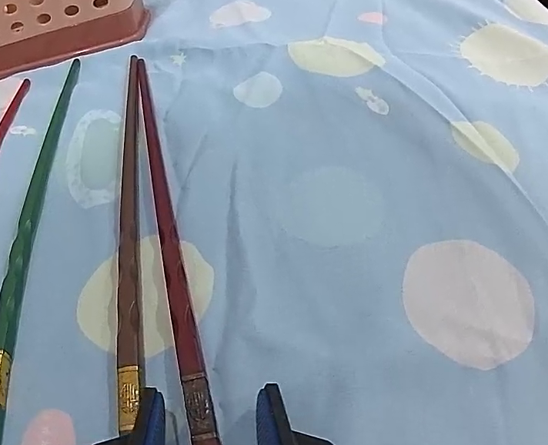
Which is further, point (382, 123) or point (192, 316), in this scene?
point (382, 123)

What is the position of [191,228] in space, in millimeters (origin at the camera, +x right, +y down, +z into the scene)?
(-30, 2, 171)

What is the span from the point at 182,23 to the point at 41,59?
0.317ft

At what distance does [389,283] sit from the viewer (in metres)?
0.15

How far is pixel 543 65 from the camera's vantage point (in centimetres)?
24.1

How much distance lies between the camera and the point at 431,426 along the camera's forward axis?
11.6cm

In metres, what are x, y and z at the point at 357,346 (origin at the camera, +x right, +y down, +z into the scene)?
(0.025, 0.035, 0.135)

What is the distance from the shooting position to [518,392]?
0.12 m

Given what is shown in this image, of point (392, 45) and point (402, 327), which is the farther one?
point (392, 45)

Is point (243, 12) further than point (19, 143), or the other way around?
point (243, 12)

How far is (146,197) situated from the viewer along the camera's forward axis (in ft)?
0.60

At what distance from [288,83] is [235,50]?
0.05 meters

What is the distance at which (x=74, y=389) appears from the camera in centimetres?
12.9

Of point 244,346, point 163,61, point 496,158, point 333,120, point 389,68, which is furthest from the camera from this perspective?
point 163,61

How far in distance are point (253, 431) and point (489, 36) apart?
0.27 metres

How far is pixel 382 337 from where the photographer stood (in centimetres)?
13.6

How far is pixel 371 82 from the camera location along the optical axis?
8.81 inches

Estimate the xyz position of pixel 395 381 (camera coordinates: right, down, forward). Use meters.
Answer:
(0.035, 0.044, 0.127)

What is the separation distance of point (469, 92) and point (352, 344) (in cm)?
15.5

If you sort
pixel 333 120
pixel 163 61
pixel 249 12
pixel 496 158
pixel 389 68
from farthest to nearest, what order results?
pixel 249 12 > pixel 163 61 > pixel 389 68 > pixel 333 120 > pixel 496 158

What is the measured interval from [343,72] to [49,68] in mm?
184

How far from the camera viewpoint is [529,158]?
0.19 meters

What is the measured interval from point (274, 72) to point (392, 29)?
0.10 m
